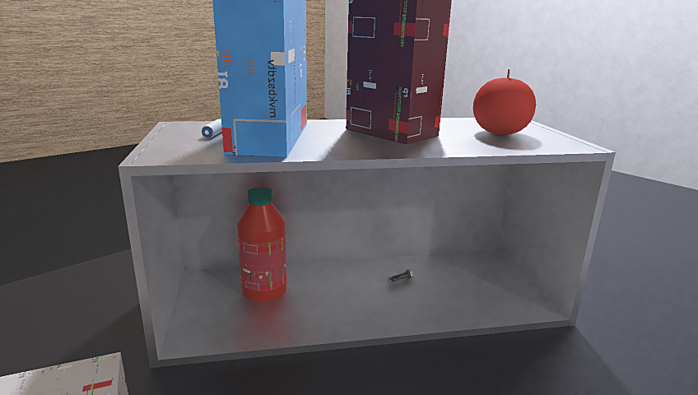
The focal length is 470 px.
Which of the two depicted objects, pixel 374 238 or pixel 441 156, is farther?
pixel 374 238

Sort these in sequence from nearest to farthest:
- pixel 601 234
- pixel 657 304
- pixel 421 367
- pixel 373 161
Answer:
pixel 373 161 < pixel 421 367 < pixel 657 304 < pixel 601 234

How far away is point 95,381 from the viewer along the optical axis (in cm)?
40.0

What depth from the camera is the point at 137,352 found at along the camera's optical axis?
0.520m

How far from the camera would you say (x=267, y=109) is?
0.442 m

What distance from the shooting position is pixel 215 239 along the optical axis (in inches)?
26.10

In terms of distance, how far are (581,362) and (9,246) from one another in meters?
2.306

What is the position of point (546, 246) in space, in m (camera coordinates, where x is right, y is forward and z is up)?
(0.262, 0.623, -0.065)

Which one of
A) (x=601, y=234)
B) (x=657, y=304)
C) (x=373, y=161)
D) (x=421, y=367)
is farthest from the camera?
(x=601, y=234)

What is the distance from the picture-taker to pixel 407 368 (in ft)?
1.665

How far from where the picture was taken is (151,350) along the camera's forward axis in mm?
491

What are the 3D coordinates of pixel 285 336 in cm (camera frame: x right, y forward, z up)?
(-7.3, 53.8, -16.0)

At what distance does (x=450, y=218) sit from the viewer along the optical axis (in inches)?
28.34

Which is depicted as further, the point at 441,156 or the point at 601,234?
the point at 601,234

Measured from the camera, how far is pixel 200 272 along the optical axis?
666mm

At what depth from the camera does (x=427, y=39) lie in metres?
0.494

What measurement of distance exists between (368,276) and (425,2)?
0.369m

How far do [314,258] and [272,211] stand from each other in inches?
5.78

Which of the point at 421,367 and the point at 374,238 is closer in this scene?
the point at 421,367

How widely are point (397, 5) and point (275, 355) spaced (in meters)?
0.398

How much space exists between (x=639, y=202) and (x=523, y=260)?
0.490 m

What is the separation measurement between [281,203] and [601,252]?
0.532m

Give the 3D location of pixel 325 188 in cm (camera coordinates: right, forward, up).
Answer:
(-3.3, 66.6, 1.2)
